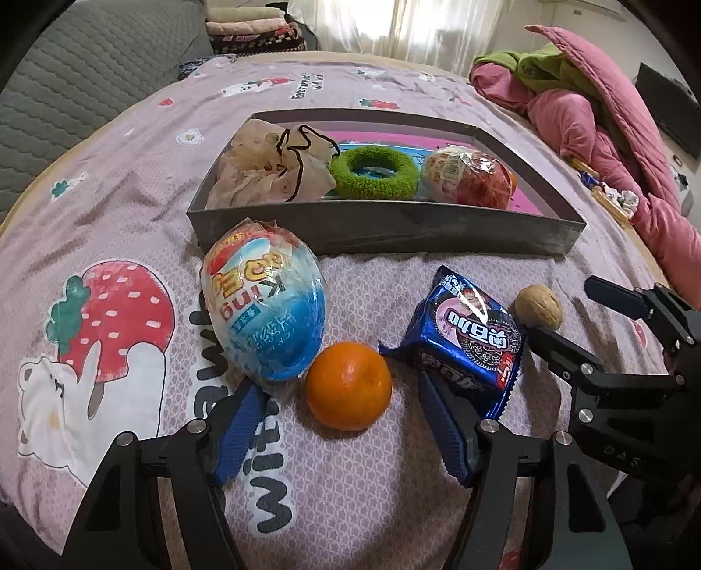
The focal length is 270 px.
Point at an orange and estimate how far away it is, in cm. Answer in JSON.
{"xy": [349, 379], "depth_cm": 9.9}
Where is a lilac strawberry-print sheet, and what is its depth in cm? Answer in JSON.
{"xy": [137, 325], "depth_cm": 11.6}
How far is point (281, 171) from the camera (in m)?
0.150
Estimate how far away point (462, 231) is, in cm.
15.7
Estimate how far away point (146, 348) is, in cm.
11.2
